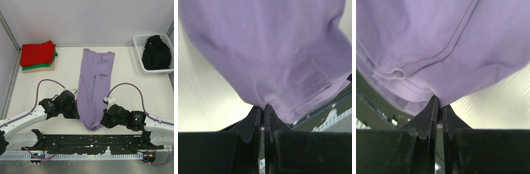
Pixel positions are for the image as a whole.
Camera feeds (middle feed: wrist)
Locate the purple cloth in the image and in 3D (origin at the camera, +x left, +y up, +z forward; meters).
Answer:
(274, 54), at (-0.012, 0.041, 0.202)

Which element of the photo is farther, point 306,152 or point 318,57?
point 318,57

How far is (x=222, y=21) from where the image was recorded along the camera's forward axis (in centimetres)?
15.9

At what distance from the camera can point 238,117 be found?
0.759ft

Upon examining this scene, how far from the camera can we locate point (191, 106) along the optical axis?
0.192 m

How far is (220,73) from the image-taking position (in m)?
0.181

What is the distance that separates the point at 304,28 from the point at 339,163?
8.00 inches

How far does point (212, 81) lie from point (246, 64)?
0.046 m

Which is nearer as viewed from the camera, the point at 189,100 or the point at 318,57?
the point at 189,100

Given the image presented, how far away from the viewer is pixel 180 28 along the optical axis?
0.150 metres

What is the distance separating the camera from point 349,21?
0.813ft

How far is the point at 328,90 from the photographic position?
0.665 feet

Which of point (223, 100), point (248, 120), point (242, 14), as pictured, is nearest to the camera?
point (248, 120)

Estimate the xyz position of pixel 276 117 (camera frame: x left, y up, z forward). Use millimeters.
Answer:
(-7, -20, 103)

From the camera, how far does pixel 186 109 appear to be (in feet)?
0.624

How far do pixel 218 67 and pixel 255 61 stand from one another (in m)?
0.046

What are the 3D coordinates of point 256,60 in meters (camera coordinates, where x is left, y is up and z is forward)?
(0.010, 0.033, 0.196)

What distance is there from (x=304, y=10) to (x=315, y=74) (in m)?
0.082
